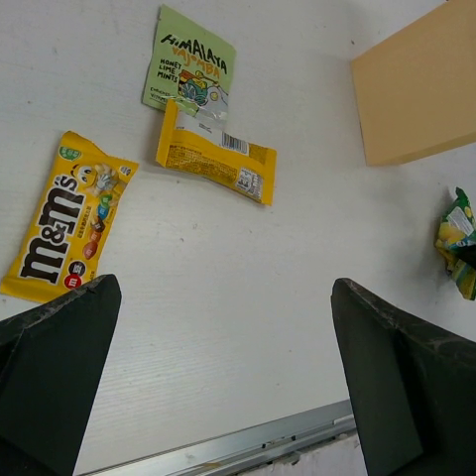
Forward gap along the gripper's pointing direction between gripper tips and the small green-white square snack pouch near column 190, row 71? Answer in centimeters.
29.4 cm
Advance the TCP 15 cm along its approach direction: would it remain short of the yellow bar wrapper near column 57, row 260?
Nope
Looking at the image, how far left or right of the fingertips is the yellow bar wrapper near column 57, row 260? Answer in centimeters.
13.2 cm left
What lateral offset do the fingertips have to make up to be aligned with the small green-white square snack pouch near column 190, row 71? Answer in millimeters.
43 mm left
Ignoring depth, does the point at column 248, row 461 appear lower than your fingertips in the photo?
Yep
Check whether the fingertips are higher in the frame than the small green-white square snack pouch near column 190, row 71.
Nope
